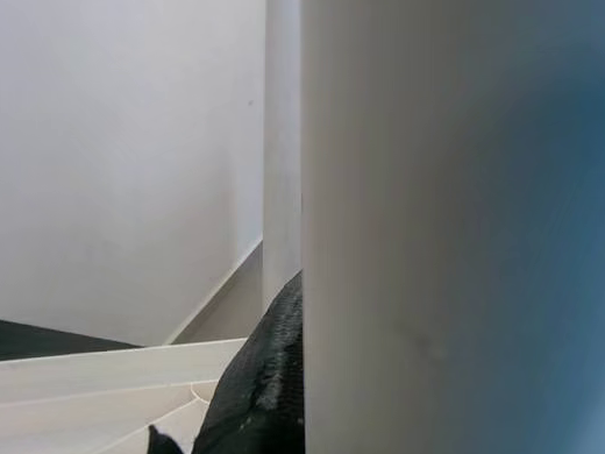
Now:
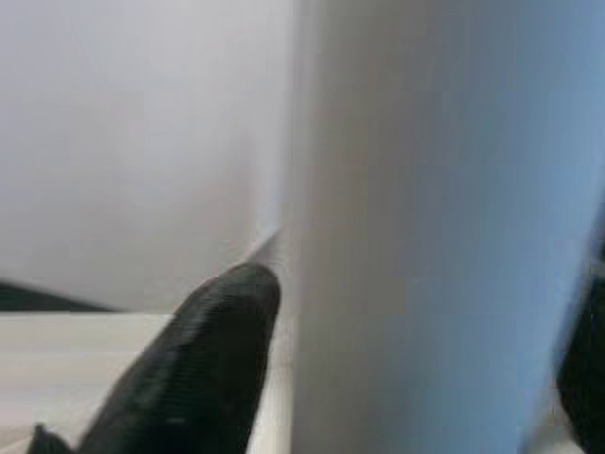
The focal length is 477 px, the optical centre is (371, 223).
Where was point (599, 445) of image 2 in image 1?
on the gripper
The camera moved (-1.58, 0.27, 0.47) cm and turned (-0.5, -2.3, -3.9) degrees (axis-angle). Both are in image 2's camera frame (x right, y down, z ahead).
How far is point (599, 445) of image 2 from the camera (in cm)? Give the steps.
In image 1: it moves with the camera, so can't triangulate
Depth by eye ≈ 7.2 cm
